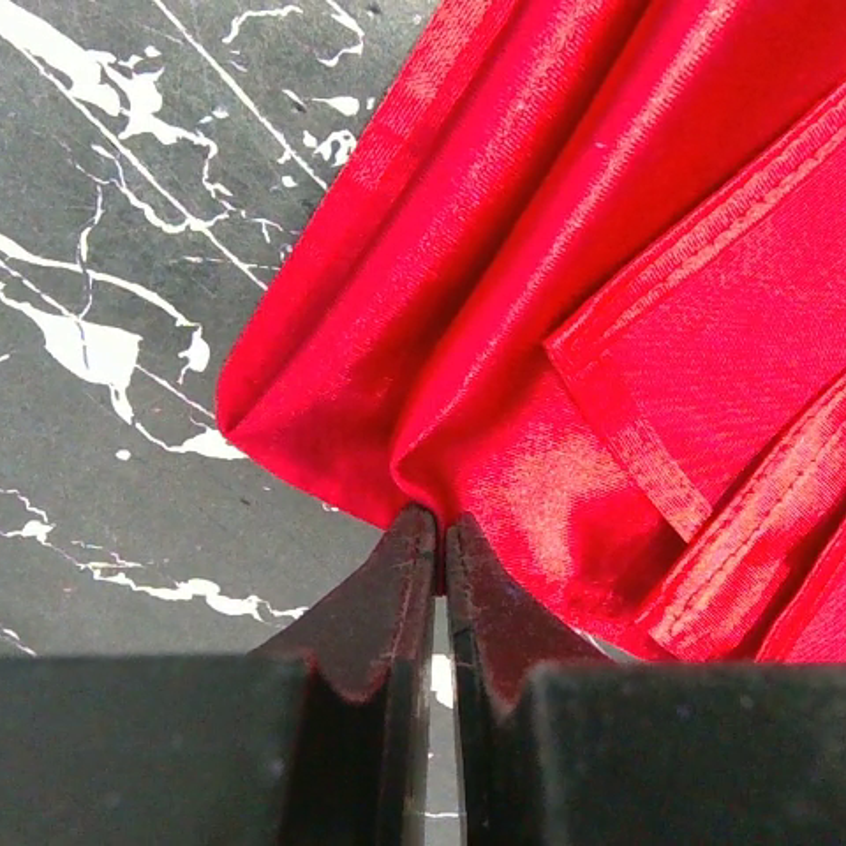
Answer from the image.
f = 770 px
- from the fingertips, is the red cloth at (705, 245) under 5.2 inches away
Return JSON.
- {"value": true}
